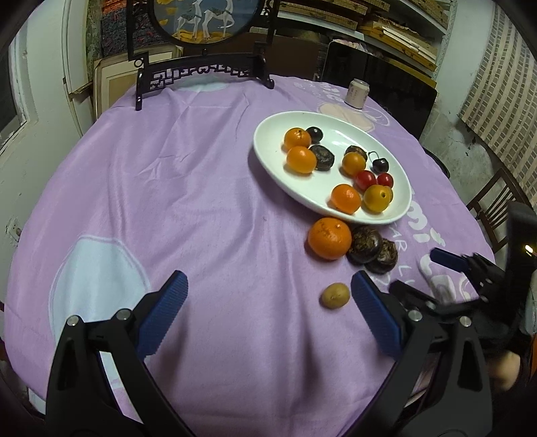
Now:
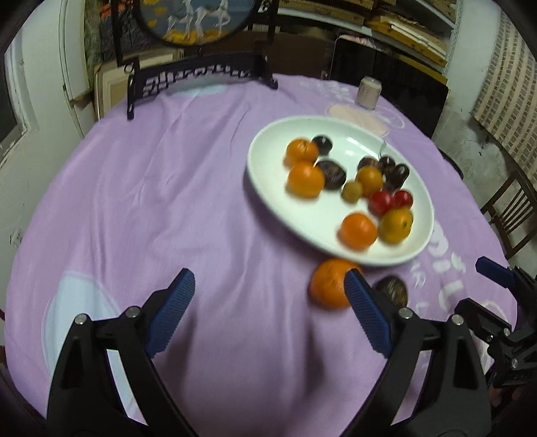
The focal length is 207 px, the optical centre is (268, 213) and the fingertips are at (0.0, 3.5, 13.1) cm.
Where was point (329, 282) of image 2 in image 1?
[322, 233]
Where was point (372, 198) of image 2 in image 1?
[356, 176]
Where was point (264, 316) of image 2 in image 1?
[271, 264]
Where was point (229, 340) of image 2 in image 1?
[240, 284]
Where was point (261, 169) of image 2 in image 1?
[265, 150]
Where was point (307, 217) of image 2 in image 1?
[303, 186]
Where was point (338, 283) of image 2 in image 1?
[329, 235]
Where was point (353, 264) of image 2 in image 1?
[341, 221]
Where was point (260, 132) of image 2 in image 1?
[263, 121]
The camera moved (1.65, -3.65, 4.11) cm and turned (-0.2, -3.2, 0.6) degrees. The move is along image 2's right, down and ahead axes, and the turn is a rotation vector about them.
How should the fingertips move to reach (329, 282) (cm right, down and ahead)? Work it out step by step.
Match in image 1: (322, 233)
Lens distortion: too large to triangulate
Depth ≈ 14.9 cm
Right of the camera ≈ 4.7 cm
Down from the camera ≈ 5.4 cm
Offset = (right, down, depth) - fingertips = (4.7, 5.4, 14.9) - (0.0, 3.5, 13.1) = (4.7, 1.9, 1.8) cm
Would the fingertips close on that exact spot? no
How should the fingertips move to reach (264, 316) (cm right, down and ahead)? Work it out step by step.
Match in image 1: (271, 264)
Lens distortion: too large to triangulate
Depth ≈ 15.3 cm
Right of the camera ≈ -0.3 cm
Down from the camera ≈ 8.4 cm
Offset = (right, down, depth) - fingertips = (-0.3, 8.4, 15.3) - (0.0, 3.5, 13.1) = (-0.3, 4.9, 2.2) cm
Would the fingertips close on that exact spot? no
